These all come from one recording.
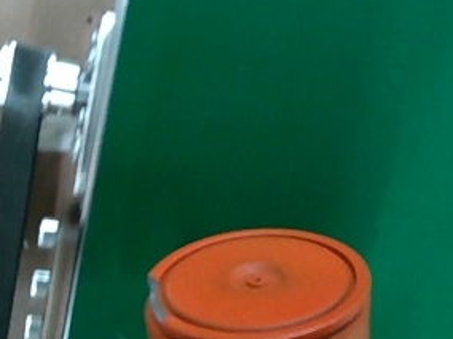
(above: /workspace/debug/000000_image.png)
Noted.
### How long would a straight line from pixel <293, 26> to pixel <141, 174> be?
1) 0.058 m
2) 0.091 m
1

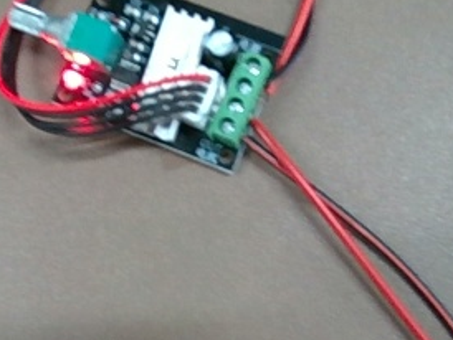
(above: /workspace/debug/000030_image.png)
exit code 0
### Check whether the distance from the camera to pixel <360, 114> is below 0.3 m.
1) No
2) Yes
2

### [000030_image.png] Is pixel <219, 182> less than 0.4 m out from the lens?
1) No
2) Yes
2

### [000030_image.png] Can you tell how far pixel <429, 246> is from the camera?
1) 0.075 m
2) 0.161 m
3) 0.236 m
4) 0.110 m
2

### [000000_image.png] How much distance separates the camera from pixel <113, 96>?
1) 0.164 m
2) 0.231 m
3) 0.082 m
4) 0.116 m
1

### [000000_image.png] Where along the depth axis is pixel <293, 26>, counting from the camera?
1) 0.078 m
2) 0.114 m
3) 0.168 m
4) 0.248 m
3

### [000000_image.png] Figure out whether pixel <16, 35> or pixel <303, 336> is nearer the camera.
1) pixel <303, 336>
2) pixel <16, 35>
1

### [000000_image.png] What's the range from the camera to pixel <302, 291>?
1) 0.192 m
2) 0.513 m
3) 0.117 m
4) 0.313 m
3

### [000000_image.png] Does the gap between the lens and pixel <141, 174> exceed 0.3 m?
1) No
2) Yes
1

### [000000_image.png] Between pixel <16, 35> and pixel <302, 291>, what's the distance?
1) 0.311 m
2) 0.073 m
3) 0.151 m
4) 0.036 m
3

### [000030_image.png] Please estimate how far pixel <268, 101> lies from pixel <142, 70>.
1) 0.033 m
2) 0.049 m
1

